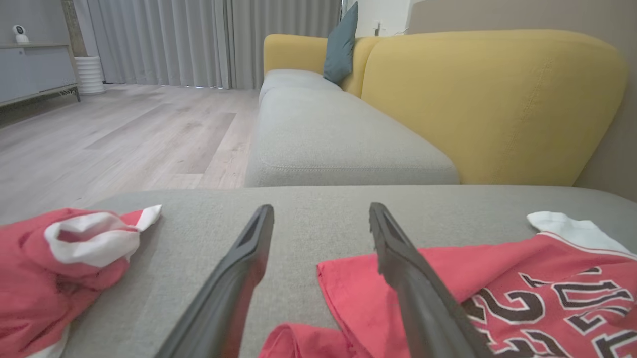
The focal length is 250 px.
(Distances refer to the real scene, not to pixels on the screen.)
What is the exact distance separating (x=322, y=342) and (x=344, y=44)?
1.853 meters

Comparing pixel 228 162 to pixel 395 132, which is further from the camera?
pixel 228 162

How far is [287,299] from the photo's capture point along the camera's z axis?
21.4 cm

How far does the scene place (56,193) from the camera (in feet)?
3.143

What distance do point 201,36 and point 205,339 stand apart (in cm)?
386.5

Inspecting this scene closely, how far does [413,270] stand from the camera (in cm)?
7.0

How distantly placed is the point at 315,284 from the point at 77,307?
0.193m

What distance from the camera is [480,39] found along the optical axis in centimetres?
70.7

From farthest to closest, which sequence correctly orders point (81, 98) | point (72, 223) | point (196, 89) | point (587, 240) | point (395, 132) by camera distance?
point (196, 89)
point (81, 98)
point (395, 132)
point (587, 240)
point (72, 223)

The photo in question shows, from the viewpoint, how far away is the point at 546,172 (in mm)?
611

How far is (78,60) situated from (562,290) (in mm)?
3545

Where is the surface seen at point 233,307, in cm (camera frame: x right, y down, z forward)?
(-2.3, 3.5, 6.4)

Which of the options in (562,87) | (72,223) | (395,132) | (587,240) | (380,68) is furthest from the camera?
(380,68)

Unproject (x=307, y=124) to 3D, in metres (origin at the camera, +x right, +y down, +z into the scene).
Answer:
(-0.035, -0.171, 0.777)

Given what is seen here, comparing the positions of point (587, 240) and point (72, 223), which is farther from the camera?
point (587, 240)

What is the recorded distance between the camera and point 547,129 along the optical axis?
1.818ft

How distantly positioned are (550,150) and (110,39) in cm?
427.8

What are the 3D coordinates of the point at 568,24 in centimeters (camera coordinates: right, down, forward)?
(75.5, -47.0, 70.7)

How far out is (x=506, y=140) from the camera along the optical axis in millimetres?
591

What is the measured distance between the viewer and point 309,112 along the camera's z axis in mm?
906

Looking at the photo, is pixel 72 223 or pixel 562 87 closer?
pixel 72 223

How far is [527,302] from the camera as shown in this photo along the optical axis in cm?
20.2

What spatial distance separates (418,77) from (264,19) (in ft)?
9.761
